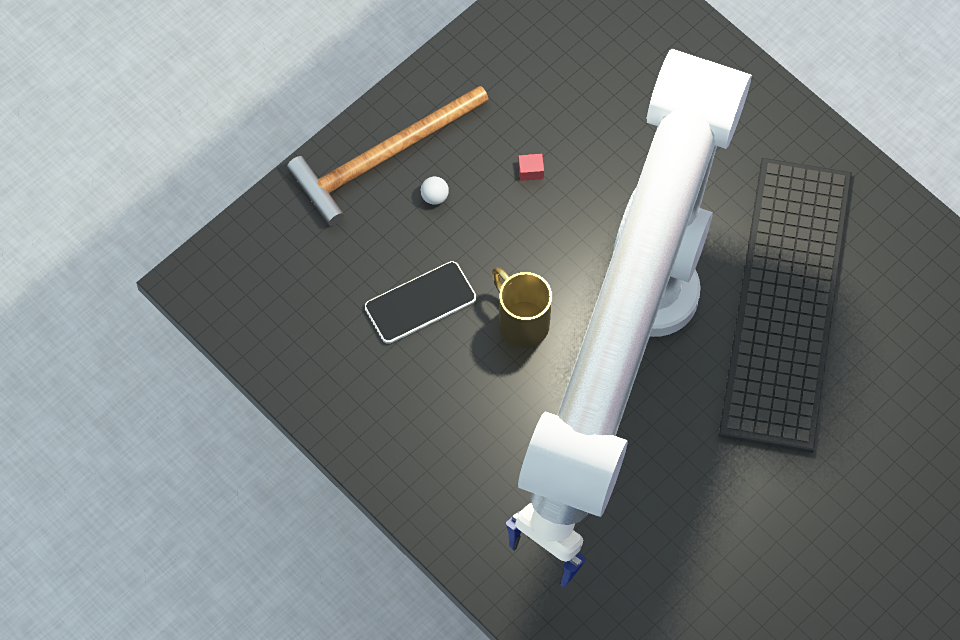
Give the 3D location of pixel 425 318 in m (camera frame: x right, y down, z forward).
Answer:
(-0.076, -0.002, 3.382)

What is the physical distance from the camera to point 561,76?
11.657ft

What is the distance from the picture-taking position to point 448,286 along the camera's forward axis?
3.402m

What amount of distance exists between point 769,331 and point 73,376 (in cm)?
125.3

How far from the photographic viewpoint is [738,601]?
322.2 cm

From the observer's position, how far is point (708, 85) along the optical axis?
9.939 ft

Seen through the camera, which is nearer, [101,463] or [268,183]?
[268,183]

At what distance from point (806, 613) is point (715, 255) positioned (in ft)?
1.759

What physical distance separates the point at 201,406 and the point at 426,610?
510 mm

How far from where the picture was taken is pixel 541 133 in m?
3.513

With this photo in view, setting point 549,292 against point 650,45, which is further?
point 650,45

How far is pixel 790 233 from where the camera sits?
11.253ft

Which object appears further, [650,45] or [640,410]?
[650,45]

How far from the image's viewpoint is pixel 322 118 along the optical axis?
421.7cm

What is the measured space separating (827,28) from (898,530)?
1307mm

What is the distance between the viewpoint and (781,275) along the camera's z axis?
3402 mm

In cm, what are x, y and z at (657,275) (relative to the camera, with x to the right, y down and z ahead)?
(21.8, -5.5, 298.3)
